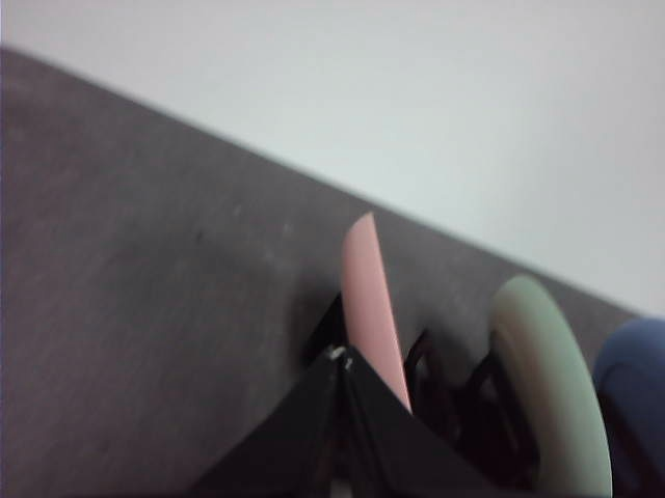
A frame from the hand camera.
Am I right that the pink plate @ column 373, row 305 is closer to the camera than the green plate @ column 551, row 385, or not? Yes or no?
Yes.
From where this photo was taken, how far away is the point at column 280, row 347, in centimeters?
42.5 centimeters.
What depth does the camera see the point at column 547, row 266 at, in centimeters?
87.1 centimeters.
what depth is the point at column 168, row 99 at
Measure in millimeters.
691 millimeters.
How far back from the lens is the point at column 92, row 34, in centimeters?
64.0 centimeters.
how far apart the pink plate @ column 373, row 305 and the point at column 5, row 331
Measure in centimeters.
25.1 centimeters.
